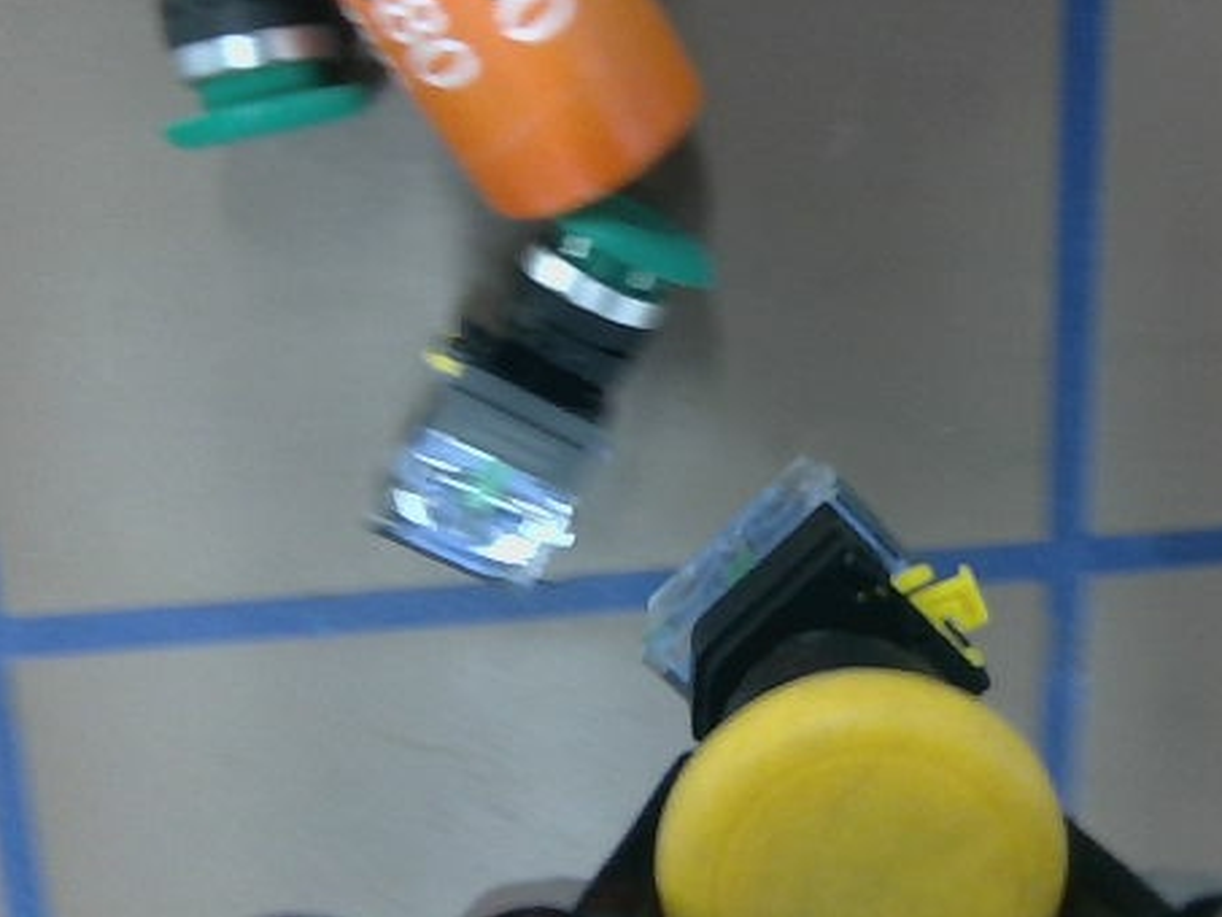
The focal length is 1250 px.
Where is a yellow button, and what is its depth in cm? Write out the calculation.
Pixel: (864, 832)
Edges: (659, 837), (1064, 837)
Size in the image = 1064 - 659 = 405 px
Real size ≈ 3.9 cm
Depth = focal length · real size / size in the image = 1250 · 3.9 / 405 = 12.0 cm
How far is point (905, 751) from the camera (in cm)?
12.1
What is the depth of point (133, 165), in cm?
25.1
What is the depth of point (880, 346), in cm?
27.7
